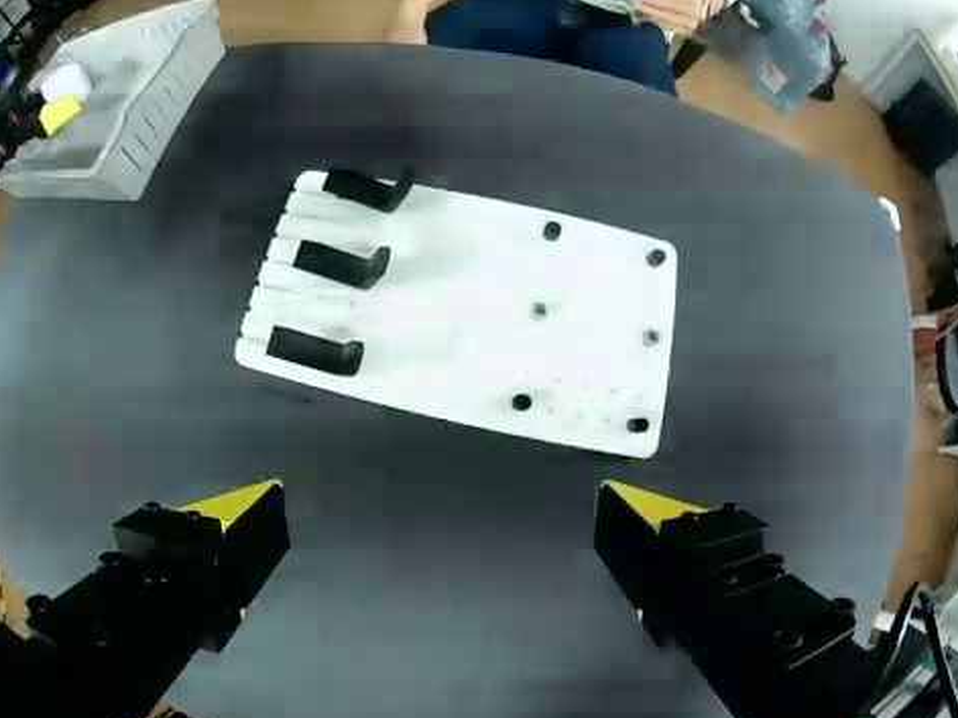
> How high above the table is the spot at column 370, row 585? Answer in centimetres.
0.0 centimetres
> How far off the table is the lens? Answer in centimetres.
27.8 centimetres
